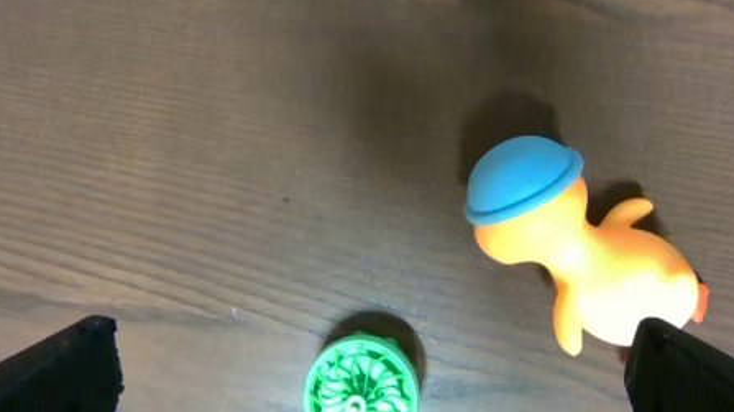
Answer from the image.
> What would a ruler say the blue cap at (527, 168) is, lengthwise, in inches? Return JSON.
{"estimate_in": 1.9}
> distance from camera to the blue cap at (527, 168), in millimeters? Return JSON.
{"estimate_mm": 214}
